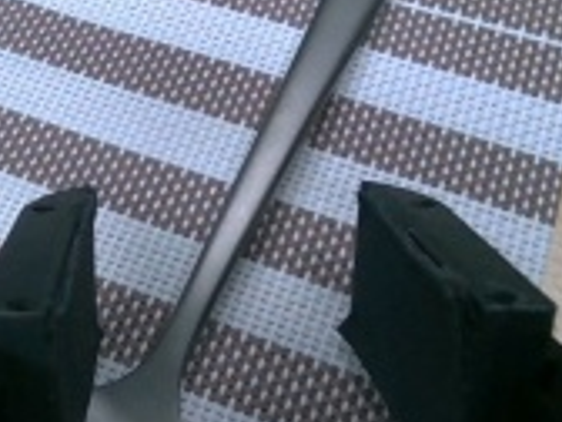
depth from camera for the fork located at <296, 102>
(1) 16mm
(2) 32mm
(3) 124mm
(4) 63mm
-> 3
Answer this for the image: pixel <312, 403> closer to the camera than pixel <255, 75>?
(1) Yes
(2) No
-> 1
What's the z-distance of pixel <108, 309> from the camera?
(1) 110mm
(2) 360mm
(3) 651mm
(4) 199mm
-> 1
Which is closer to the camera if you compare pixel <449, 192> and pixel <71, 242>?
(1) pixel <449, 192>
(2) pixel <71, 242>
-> 2
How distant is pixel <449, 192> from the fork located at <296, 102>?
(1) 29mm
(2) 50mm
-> 1
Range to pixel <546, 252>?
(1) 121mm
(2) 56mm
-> 1
